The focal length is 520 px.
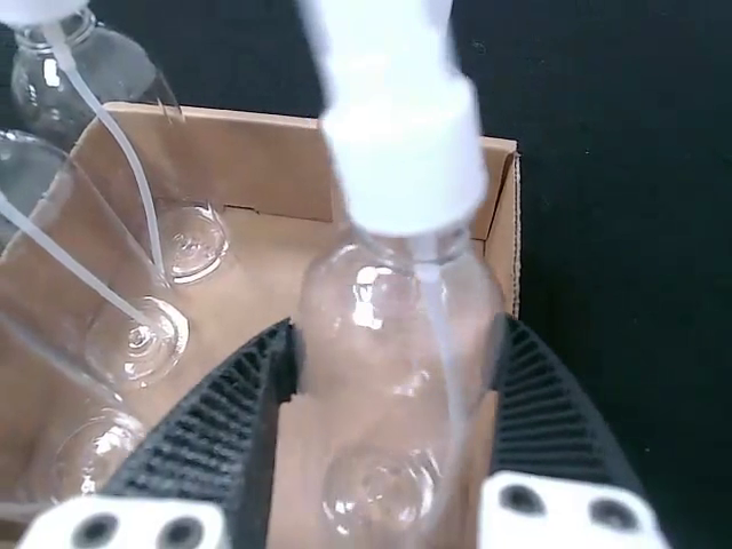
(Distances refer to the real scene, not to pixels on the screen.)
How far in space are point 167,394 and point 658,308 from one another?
0.182 metres

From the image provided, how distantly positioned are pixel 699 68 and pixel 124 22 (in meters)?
0.320

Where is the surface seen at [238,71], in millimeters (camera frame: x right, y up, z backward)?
(-64, 104, -275)

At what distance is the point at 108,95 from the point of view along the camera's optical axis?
13.9 centimetres

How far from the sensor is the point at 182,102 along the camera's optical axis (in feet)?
0.878

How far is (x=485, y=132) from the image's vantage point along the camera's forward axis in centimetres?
24.9

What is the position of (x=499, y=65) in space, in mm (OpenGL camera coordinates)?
(73, 107, -273)

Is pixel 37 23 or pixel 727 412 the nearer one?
pixel 37 23

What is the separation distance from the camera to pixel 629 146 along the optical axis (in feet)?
0.780

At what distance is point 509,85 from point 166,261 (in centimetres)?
18.7

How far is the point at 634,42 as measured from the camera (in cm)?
27.6

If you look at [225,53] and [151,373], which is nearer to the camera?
[151,373]

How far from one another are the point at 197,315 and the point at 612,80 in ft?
0.750

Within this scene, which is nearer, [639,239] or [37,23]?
[37,23]

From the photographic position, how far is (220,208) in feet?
0.747

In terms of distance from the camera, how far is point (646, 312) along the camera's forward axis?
0.632 ft

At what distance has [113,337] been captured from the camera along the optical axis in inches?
7.69

